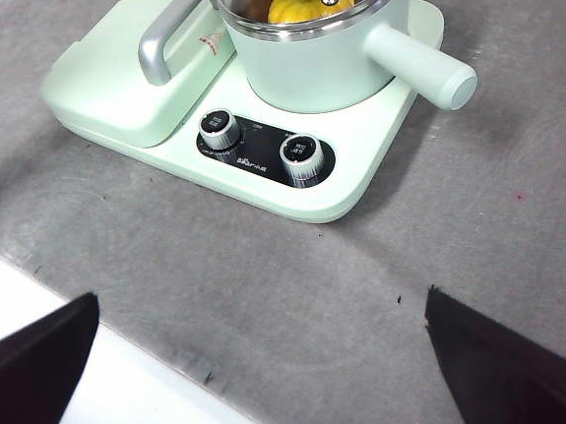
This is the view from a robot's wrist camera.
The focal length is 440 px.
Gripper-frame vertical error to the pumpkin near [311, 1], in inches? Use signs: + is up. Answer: 3.6
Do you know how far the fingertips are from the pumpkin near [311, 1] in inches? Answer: 13.3
